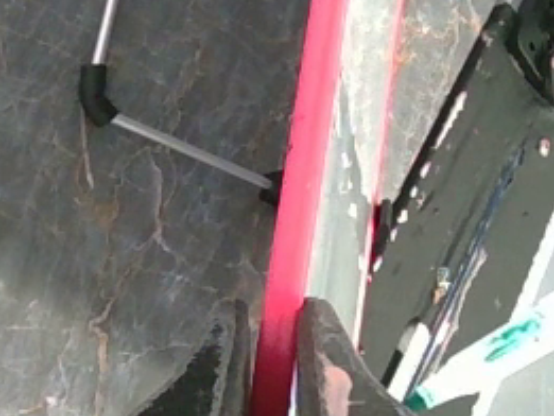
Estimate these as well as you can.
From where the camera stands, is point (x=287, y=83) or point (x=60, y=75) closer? point (x=60, y=75)
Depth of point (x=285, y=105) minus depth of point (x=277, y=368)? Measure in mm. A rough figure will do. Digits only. 338
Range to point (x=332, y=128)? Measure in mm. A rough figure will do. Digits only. 145
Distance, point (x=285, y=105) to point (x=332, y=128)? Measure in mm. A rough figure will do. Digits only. 309
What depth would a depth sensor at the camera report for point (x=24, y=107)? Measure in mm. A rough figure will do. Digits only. 360
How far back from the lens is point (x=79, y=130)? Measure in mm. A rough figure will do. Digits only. 376
